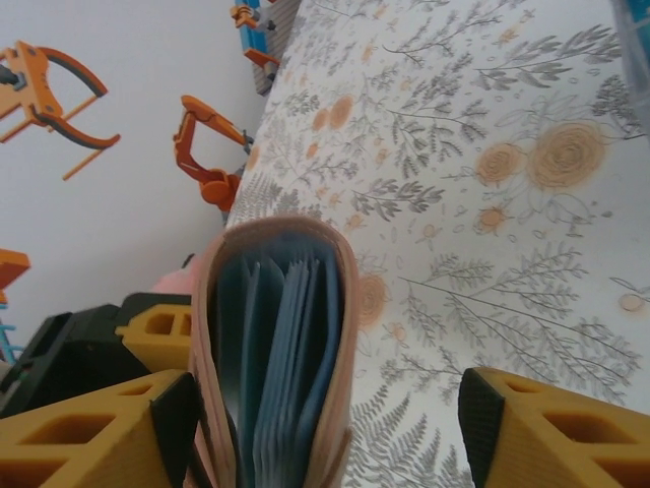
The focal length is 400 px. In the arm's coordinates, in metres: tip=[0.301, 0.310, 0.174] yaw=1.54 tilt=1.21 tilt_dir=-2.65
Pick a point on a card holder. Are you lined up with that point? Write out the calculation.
Card holder: at (336, 336)
Spot straight below the gripper: (328, 389)
Offset right in the image ≈ 0.005 m
Offset up in the image ≈ 0.011 m
Image right, in the arm's axes = (cos(yaw), sin(yaw)) = (cos(1.54), sin(1.54)) = (0.031, 1.000)
Image up, in the arm's axes = (-sin(yaw), cos(yaw)) = (-1.000, 0.031)
Move = offset right × image right + offset up × image up = 0.005 × (0.031, 1.000) + 0.011 × (-1.000, 0.031) = (-0.011, 0.005) m
Goal = tip + move = (0.301, 0.310) + (-0.011, 0.005) = (0.290, 0.315) m
Distance to move = √((-0.011)² + 0.005²) = 0.012 m
Lined up (within 0.02 m)? 0.012 < 0.02, so yes
